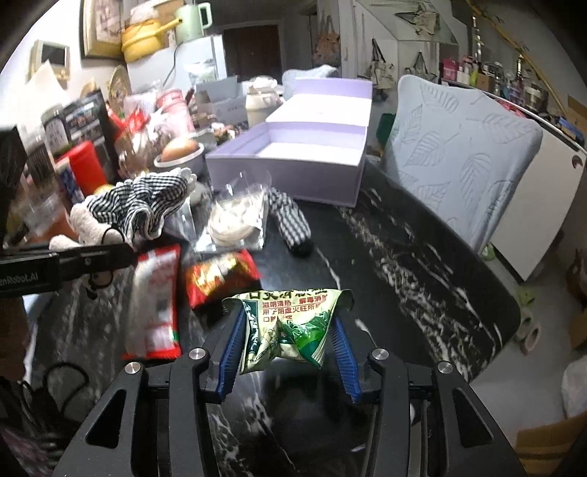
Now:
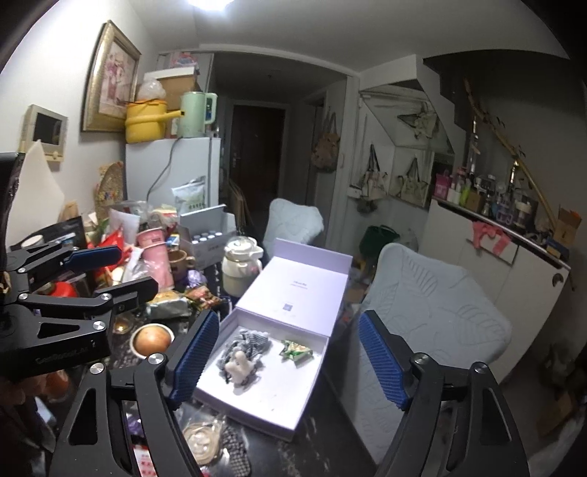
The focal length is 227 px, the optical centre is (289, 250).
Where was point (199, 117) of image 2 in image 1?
[197, 23]
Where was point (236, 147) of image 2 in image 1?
[234, 67]
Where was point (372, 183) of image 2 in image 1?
[379, 72]
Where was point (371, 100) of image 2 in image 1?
[365, 1]
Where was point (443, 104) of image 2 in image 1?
[440, 2]
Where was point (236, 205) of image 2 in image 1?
hidden
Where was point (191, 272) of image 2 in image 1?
[214, 124]
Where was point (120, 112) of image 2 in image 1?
[115, 40]
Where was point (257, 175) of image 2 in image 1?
hidden
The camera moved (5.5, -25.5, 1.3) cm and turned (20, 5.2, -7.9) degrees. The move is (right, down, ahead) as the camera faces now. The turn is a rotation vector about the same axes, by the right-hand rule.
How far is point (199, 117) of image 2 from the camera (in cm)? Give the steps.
In image 1: (197, 23)
Lens distortion: too large to triangulate
Estimated depth ≈ 91.3 cm
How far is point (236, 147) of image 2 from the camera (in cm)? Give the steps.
In image 1: (234, 67)
Lens distortion: too large to triangulate
Estimated depth ≈ 349.8 cm
